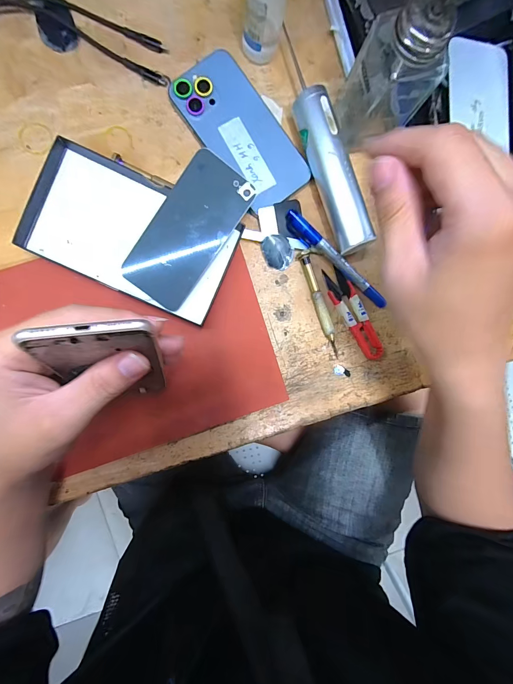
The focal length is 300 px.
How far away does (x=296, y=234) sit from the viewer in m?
0.303

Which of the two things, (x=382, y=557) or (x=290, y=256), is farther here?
(x=382, y=557)

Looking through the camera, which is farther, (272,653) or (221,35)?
(221,35)

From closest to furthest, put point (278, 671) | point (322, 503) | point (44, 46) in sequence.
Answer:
point (278, 671)
point (44, 46)
point (322, 503)

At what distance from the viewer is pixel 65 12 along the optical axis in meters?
0.289

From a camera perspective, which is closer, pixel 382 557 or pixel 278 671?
pixel 278 671

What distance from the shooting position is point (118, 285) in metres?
0.270

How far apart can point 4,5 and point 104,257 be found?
0.765ft

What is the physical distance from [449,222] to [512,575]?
0.283m

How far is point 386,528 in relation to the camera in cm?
41.7

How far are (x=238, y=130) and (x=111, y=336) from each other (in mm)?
251

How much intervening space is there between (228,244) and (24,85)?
0.765ft

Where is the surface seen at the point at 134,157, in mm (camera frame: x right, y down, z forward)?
(-116, -171, 291)

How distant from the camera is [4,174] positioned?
0.276 meters

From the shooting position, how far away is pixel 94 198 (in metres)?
0.278

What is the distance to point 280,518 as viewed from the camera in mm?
427

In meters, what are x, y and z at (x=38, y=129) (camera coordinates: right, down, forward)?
(-0.201, -0.193, 0.281)

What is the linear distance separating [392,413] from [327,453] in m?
0.108

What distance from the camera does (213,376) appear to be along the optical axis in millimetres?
284

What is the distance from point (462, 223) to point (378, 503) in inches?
14.81

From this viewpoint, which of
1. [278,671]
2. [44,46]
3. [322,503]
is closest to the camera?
[278,671]

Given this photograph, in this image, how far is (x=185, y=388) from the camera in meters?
0.279

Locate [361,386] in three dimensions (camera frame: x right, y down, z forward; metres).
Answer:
(0.108, 0.049, 0.316)
